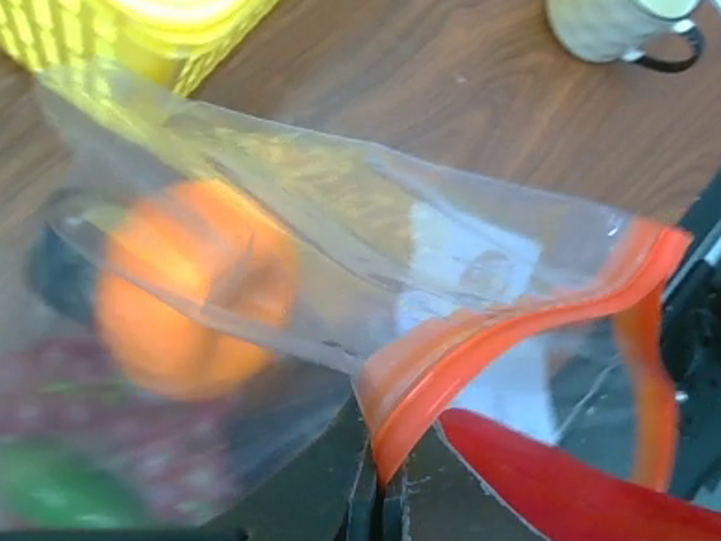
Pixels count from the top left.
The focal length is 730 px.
The depth of the surface at x=117, y=69 is 30.6 cm.
The depth of the surface at x=377, y=478 is 9.3 cm.
The depth of the surface at x=412, y=506 is 8.0 cm.
The depth of the surface at x=395, y=528 is 7.4 cm.
The depth of the surface at x=490, y=49 is 53.7 cm.
